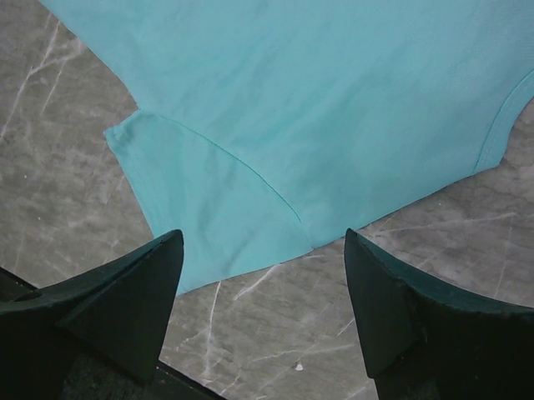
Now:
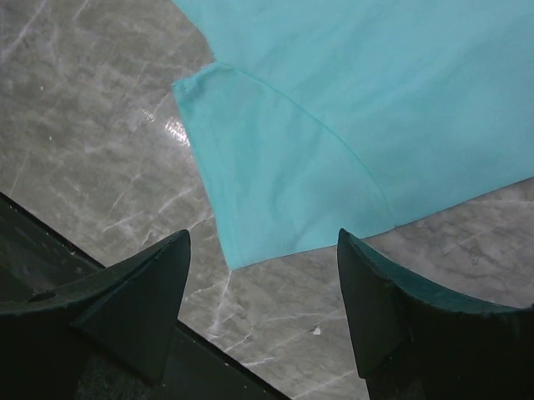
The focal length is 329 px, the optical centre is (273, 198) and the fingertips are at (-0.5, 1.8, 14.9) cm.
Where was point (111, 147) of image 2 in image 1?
[89, 219]
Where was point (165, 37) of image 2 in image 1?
[117, 118]
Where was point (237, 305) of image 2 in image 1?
[222, 349]
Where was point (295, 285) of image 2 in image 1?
[270, 325]
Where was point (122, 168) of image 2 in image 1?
[102, 237]
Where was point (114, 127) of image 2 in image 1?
[89, 201]
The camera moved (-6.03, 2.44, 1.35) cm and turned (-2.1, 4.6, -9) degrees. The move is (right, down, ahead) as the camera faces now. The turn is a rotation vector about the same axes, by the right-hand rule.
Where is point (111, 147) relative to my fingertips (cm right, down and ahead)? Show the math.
Match in image 1: (89, 219)
Lens distortion: small
Corrected for the turn = (89, 219) rotated by (2.1, -4.6, 9) degrees = (53, 175)
Disparity in x = 53 − 111 = -58 px
Pixels from centre = 53 − 273 = -220 px
Depth = (focal length × move right − pixels from centre × move ahead) ÷ disparity = (329 × (-6.03) − (-220) × 1.35) ÷ (-58) = (-1983.87 − (-297)) ÷ (-58) = -1686.87 ÷ (-58) = 29.1 cm
Right of the camera ≈ -14.4 cm
Down from the camera ≈ -4.6 cm
Offset = (right, down, depth) − fingertips = (-14.4, -4.6, 29.1) − (-0.5, 1.8, 14.9) = (-13.9, -6.4, 14.2) cm
Would closing now pinch that exact spot? no
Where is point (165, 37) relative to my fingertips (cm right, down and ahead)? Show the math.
Match in image 1: (117, 118)
Lens distortion: small
Corrected for the turn = (117, 118) rotated by (2.1, -4.6, 9) degrees = (98, 75)
Disparity in x = 98 − 165 = -67 px
Pixels from centre = 98 − 273 = -175 px
Depth = (focal length × move right − pixels from centre × move ahead) ÷ disparity = (329 × (-6.03) − (-175) × 1.35) ÷ (-67) = (-1983.87 − (-236.25)) ÷ (-67) = -1747.62 ÷ (-67) = 26.1 cm
Right of the camera = (x − centre x) × depth ÷ focal length = (165 − 273) × 26.1 ÷ 329 = -8.6 cm
Down from the camera = (y − centre y) × depth ÷ focal length = (37 − 198) × 26.1 ÷ 329 = -12.8 cm
Offset = (right, down, depth) − fingertips = (-8.6, -12.8, 26.1) − (-0.5, 1.8, 14.9) = (-8.1, -14.6, 11.2) cm
Would closing now pinch that exact spot? no
